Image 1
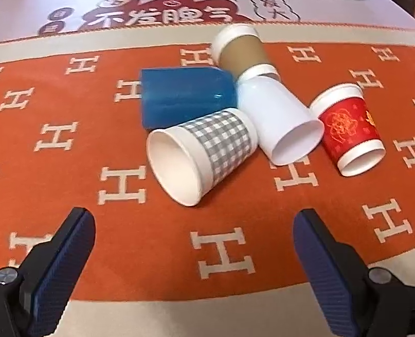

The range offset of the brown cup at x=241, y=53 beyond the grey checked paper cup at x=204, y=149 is 0.103 m.
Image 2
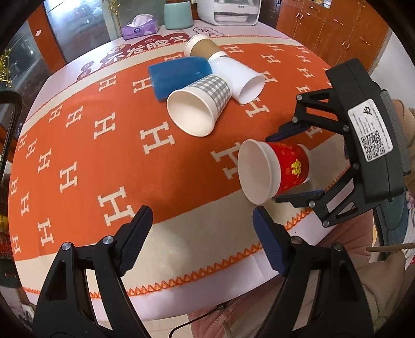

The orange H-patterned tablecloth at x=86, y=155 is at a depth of 0.215 m.
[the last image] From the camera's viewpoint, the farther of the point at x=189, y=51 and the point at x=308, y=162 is the point at x=189, y=51.
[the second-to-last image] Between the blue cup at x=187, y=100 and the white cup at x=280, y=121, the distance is 0.096 m.
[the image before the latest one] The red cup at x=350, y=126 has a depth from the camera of 0.291 m.
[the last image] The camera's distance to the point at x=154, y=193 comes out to 0.194 m.
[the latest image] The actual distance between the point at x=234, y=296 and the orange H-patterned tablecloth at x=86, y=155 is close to 0.301 m.
